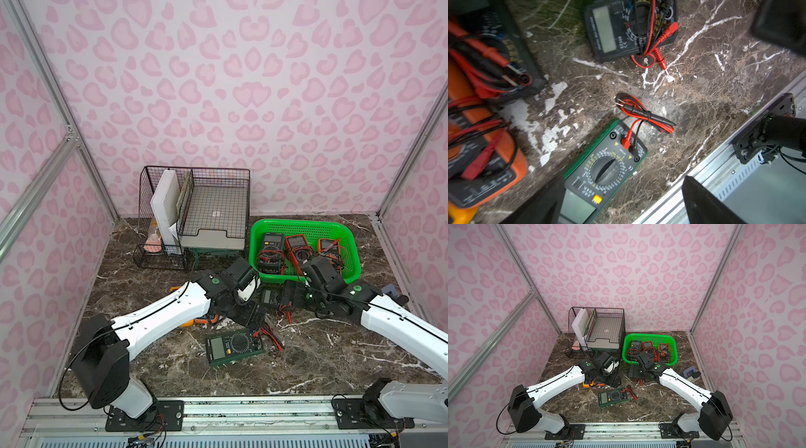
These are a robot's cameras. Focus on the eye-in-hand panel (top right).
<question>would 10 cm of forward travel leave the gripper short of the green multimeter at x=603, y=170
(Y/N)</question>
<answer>N</answer>
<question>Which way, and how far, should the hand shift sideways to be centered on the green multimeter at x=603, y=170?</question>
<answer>1.1 in left</answer>
